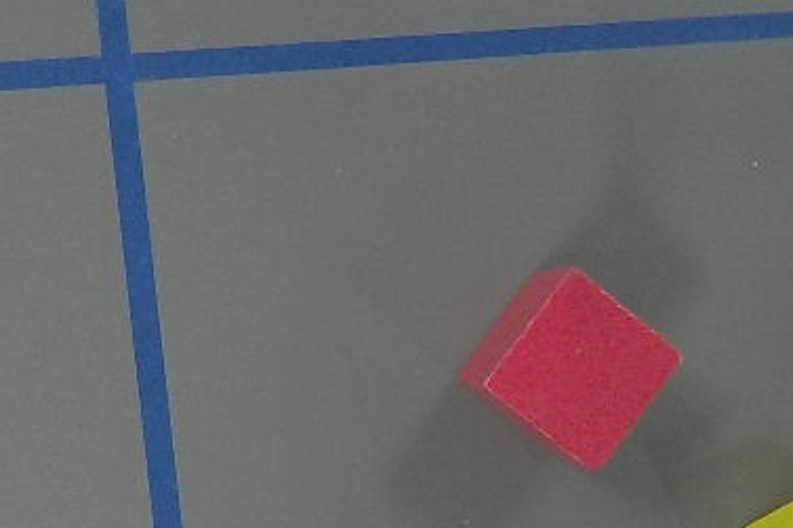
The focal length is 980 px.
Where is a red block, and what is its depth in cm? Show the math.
Position in the image: (566, 360)
Endpoints: (526, 426), (617, 302)
Size in pixels = √((617 − 526)² + (426 − 302)²) = 154 px
True size ≈ 5.1 cm
Depth = focal length × true size ÷ size in pixels = 980 × 5.1 ÷ 154 = 32.5 cm
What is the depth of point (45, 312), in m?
0.349
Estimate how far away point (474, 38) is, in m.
0.366
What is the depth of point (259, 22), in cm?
35.6
